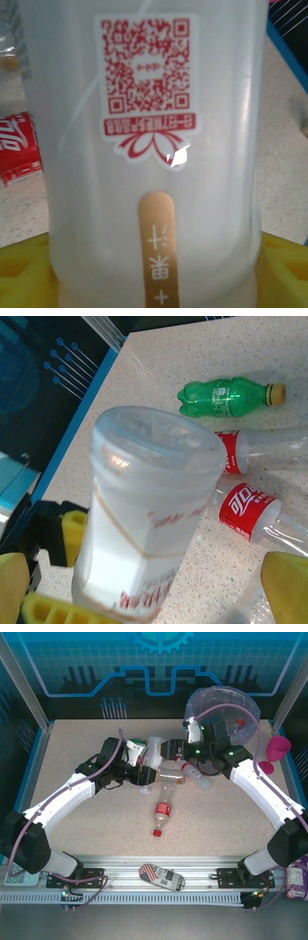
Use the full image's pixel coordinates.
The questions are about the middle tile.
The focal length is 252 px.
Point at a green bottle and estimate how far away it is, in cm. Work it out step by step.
Pixel: (226, 398)
Opposite edges: (177, 397), (286, 396)
Apparent size = √((286 − 177)² + (397 − 396)²) = 109 px
Physical size ≈ 16.4 cm
Distance = focal length × physical size / apparent size = 252 × 16.4 / 109 = 37.9 cm
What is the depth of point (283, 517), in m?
0.318
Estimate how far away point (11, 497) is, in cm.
12.9
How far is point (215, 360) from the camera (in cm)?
48.3
